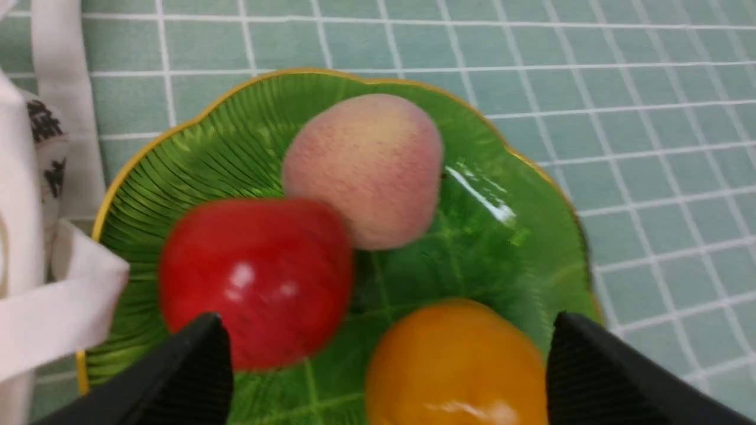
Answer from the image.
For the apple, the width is 73 millimeters.
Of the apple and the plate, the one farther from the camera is the plate.
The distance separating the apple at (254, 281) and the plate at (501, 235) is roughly 166 millimeters.
